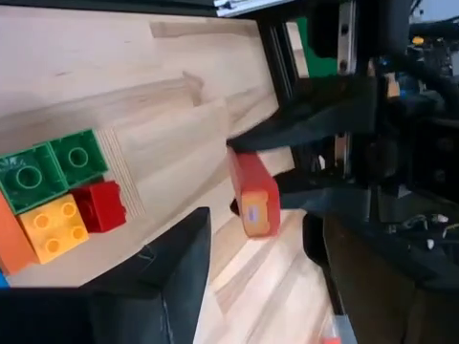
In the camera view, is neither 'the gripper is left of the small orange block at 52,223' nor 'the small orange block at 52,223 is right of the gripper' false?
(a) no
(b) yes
(a)
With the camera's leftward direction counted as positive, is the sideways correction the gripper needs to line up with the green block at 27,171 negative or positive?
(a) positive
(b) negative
(a)
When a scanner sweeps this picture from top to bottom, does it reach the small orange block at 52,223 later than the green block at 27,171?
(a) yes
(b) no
(a)
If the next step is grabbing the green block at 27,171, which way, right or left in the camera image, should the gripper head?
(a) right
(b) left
(b)
